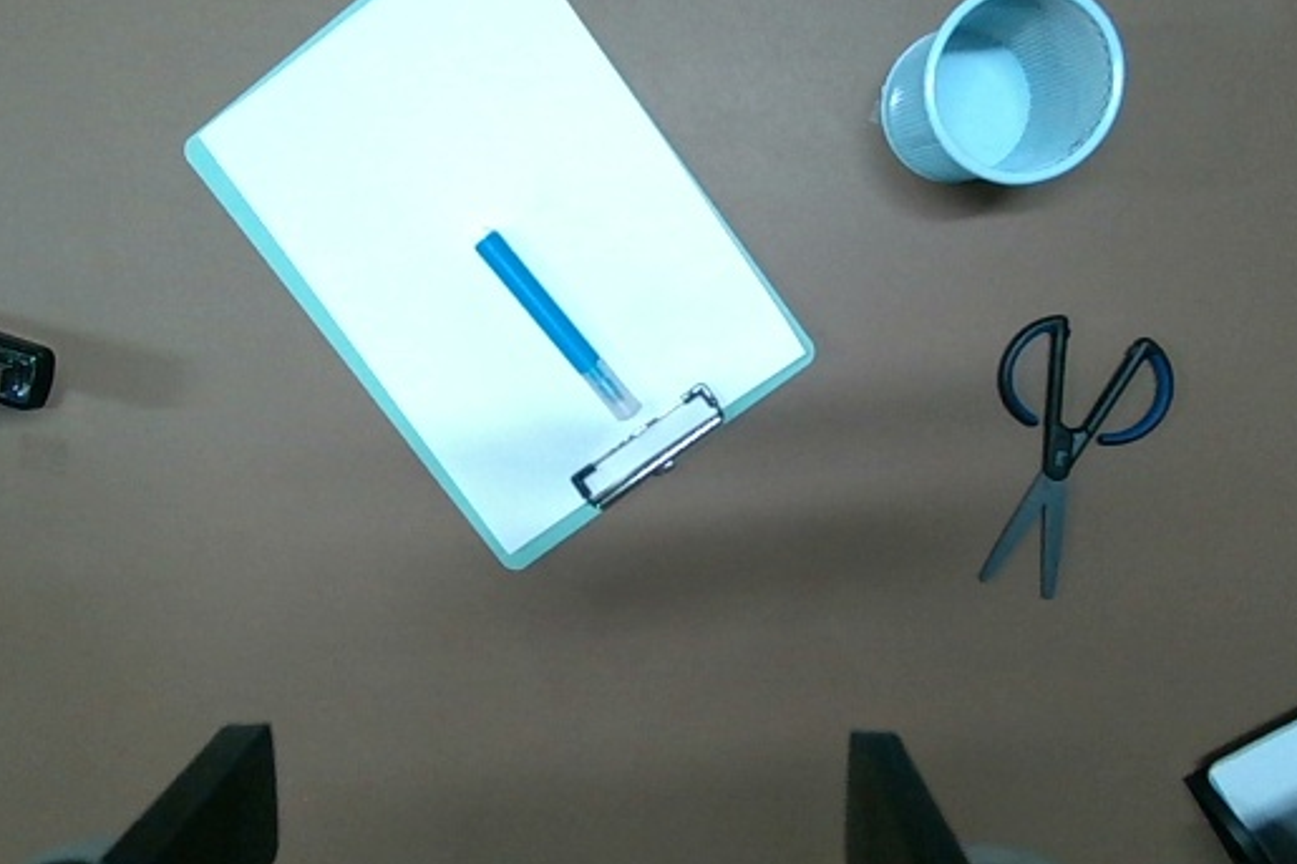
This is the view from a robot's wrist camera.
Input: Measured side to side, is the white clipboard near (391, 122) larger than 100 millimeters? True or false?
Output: true
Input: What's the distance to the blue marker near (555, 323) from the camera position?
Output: From the viewpoint of this photo, the blue marker near (555, 323) is 543 millimeters away.
